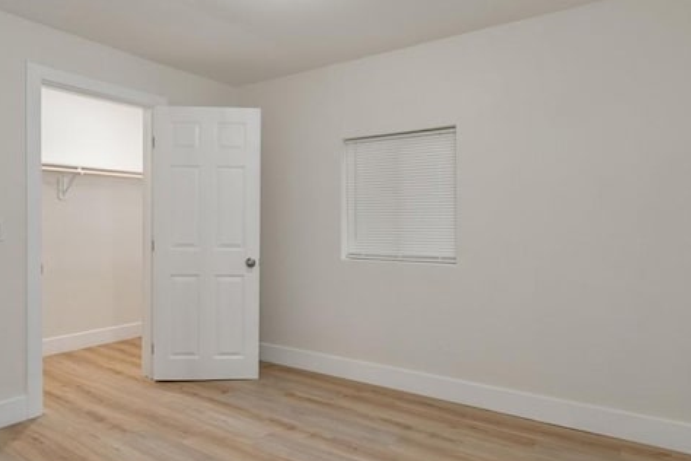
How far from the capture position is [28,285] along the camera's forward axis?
3179mm

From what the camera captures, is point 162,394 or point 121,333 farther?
point 121,333

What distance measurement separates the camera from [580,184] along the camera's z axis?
120 inches

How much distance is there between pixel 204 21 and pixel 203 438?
2525 millimetres

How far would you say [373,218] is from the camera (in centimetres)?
401

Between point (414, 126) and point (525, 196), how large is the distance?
957mm

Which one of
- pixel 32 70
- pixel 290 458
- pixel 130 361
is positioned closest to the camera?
pixel 290 458

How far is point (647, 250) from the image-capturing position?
113 inches

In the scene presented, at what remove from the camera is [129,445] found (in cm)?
278

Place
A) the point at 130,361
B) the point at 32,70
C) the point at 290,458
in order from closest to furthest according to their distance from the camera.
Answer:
1. the point at 290,458
2. the point at 32,70
3. the point at 130,361

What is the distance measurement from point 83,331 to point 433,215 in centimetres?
363

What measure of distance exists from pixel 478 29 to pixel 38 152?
9.85 ft

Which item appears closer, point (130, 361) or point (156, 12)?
point (156, 12)

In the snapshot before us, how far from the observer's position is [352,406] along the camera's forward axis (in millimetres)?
3447

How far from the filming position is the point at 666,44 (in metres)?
2.77

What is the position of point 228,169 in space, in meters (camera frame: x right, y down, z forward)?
(-0.94, -0.48, 4.00)

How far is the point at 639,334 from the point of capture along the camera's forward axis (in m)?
2.90

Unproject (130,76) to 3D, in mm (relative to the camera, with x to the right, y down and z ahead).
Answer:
(-1647, -1178, 3790)

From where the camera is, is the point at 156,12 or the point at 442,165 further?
the point at 442,165

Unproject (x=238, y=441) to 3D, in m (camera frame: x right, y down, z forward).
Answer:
(-0.60, 1.16, 2.86)

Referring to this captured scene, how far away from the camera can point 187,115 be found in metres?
3.94

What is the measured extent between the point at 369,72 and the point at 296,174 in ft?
3.52

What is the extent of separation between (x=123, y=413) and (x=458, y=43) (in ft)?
10.8
